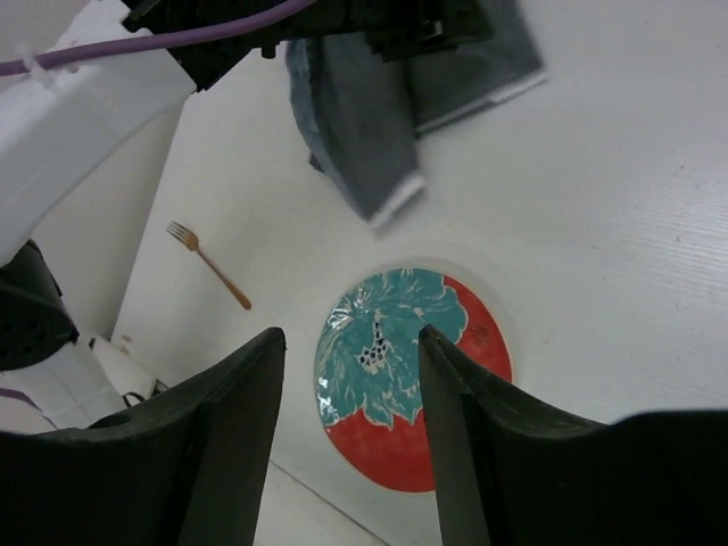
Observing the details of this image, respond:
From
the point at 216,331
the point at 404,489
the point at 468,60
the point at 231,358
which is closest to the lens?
the point at 231,358

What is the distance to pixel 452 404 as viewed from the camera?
0.09 m

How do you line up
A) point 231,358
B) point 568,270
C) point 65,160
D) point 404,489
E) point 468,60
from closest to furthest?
1. point 231,358
2. point 65,160
3. point 568,270
4. point 404,489
5. point 468,60

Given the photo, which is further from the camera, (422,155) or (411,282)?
(422,155)

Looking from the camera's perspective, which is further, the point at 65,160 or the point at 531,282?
the point at 531,282

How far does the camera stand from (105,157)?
270 mm

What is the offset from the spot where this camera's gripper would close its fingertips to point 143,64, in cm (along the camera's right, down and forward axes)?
(-11.9, -13.7, 9.9)

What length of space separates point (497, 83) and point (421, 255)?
186mm

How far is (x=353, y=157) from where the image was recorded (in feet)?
1.51

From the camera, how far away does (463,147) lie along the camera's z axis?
456 millimetres

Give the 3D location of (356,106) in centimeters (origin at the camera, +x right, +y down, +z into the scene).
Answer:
(-0.9, -16.8, 44.4)

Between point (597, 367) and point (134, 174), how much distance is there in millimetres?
735

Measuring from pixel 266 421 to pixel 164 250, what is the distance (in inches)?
26.20

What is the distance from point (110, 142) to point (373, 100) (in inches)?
10.28

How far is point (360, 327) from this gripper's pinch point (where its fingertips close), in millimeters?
333

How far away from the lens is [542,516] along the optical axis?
0.05 metres

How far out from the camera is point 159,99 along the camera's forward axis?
0.26 m

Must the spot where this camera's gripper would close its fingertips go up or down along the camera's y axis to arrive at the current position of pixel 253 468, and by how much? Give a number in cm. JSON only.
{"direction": "down", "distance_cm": 2.8}

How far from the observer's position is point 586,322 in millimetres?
372

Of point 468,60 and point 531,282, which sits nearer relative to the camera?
point 531,282

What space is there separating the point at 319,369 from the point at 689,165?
1.273 feet

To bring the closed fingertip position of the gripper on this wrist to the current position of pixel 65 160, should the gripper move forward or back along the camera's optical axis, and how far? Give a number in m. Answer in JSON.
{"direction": "forward", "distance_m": 0.110}

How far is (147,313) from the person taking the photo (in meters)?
0.71

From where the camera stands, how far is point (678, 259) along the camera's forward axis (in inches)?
13.48

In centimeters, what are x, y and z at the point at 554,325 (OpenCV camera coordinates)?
(16.2, 4.3, 38.5)

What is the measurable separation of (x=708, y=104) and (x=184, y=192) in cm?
66.0

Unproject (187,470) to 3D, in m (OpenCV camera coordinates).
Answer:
(-0.029, 0.031, 0.071)
